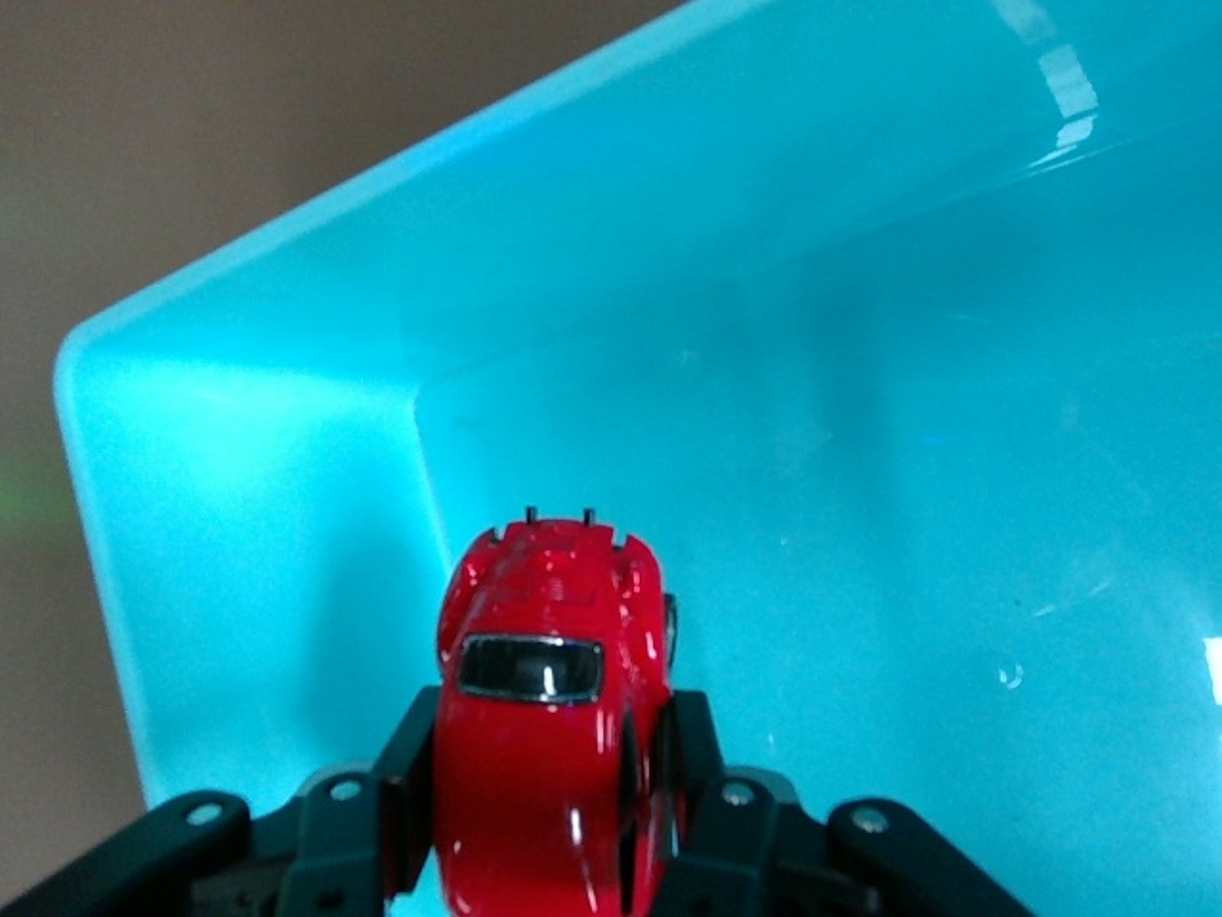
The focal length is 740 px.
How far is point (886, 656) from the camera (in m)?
0.182
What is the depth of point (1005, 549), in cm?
17.2
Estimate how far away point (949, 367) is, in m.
0.174
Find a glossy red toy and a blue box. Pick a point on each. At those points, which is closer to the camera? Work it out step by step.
Glossy red toy: at (558, 612), depth: about 13.0 cm
Blue box: at (833, 295), depth: about 18.3 cm
Compare the depths: 13.0 < 18.3
Answer: glossy red toy
